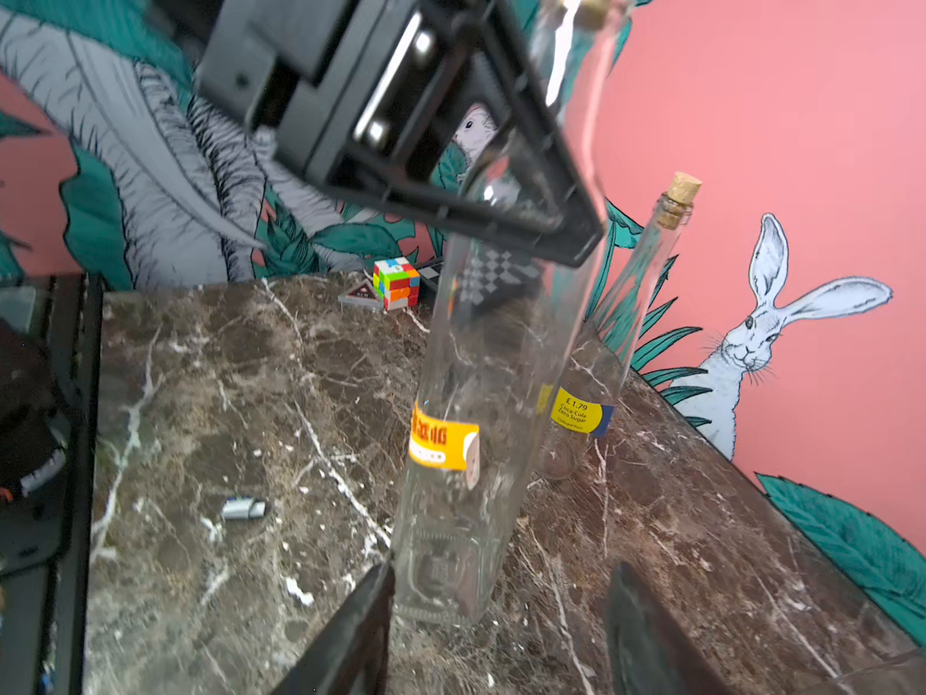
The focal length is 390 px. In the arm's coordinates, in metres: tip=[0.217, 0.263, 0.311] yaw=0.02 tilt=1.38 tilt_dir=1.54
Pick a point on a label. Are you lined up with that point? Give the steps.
Label: at (442, 442)
Spot straight below the gripper: below the picture
Error right in the picture ≈ -0.017 m
Error up in the picture ≈ 0.056 m
Picture right, in the arm's axes = (cos(yaw), sin(yaw)) = (cos(0.02), sin(0.02)) = (1.000, 0.020)
Picture up, in the arm's axes = (-sin(yaw), cos(yaw)) = (-0.020, 1.000)
Move = error right × picture right + error up × picture up = -0.017 × (1.000, 0.020) + 0.056 × (-0.020, 1.000) = (-0.018, 0.056) m
Target = tip + move = (0.217, 0.263) + (-0.018, 0.056) = (0.199, 0.319) m
Distance to move = √((-0.018)² + 0.056²) = 0.059 m
Lined up (within 0.02 m)? 0.059 ≥ 0.02, so no
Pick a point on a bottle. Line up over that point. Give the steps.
Bottle: at (596, 370)
Spot straight below the gripper: below the picture
Error right in the picture ≈ 0.130 m
Error up in the picture ≈ 0.252 m
Picture right, in the arm's axes = (cos(yaw), sin(yaw)) = (cos(0.02), sin(0.02)) = (1.000, 0.020)
Picture up, in the arm's axes = (-sin(yaw), cos(yaw)) = (-0.020, 1.000)
Move = error right × picture right + error up × picture up = 0.130 × (1.000, 0.020) + 0.252 × (-0.020, 1.000) = (0.125, 0.255) m
Target = tip + move = (0.217, 0.263) + (0.125, 0.255) = (0.342, 0.518) m
Distance to move = √(0.125² + 0.255²) = 0.284 m
Lined up already (within 0.02 m)? 0.284 ≥ 0.02, so no
